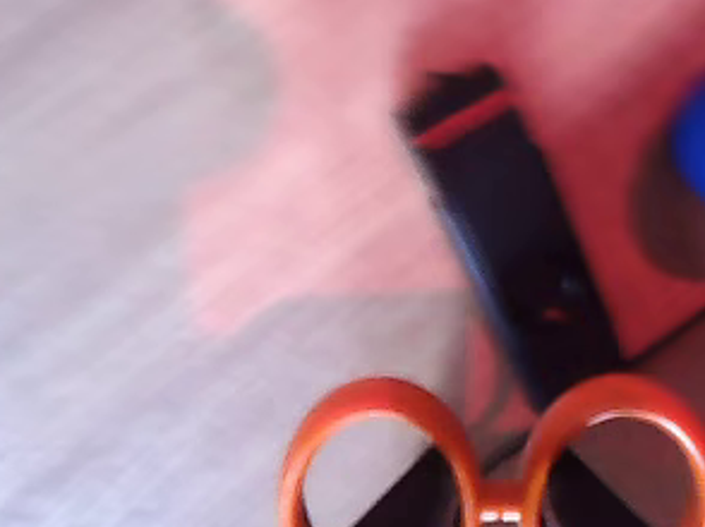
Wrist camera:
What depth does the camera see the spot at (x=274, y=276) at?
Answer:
18.1 centimeters.
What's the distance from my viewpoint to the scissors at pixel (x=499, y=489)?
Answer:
13.4 centimeters.
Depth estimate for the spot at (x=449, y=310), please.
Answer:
19.3 centimeters.
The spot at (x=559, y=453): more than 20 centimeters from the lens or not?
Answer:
No.
